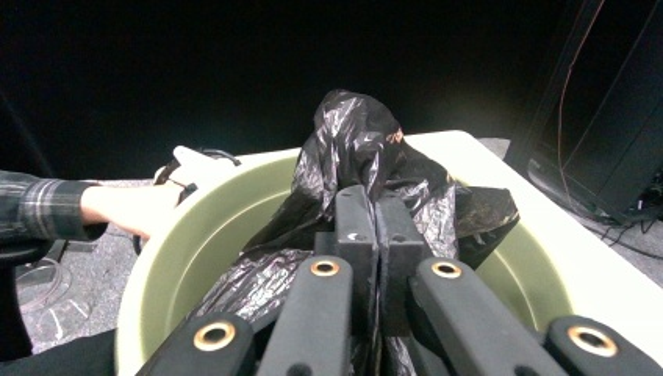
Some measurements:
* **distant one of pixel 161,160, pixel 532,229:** pixel 161,160
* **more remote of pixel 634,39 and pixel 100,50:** pixel 634,39
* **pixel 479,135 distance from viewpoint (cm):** 153.4
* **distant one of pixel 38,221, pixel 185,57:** pixel 185,57
